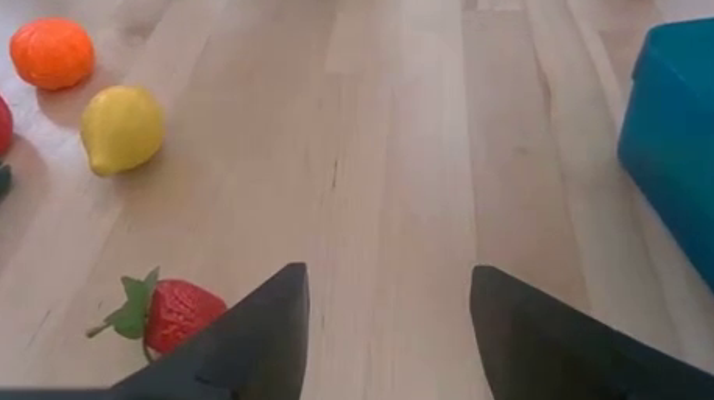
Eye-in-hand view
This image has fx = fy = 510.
Determine the physical width of the lemon located at x=123, y=114. I need it in millimeters.
43 mm, roughly.
